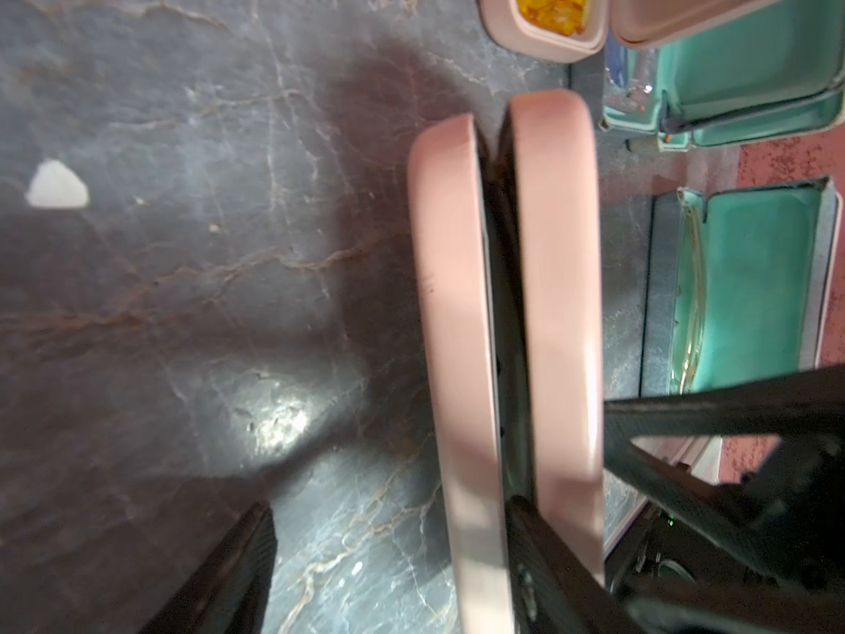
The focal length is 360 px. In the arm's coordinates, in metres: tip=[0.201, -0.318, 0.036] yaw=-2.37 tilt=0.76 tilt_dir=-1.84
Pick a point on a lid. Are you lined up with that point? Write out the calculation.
Lid: pixel (649, 22)
Spot straight below the gripper: (341, 474)
Gap right in the picture ≈ 0.127 m
Gap up in the picture ≈ 0.155 m
Picture right, in the arm's axes = (cos(yaw), sin(yaw)) = (cos(-2.37), sin(-2.37)) = (-0.717, -0.697)
Picture up, in the arm's axes = (-sin(yaw), cos(yaw)) = (0.697, -0.717)
Move = gap right × picture right + gap up × picture up = 0.127 × (-0.717, -0.697) + 0.155 × (0.697, -0.717) = (0.017, -0.200) m
Goal = tip + move = (0.201, -0.318) + (0.017, -0.200) = (0.218, -0.518) m
Length of the move = √(0.017² + (-0.200)²) = 0.201 m
Lined up (within 0.02 m)? 0.201 ≥ 0.02, so no
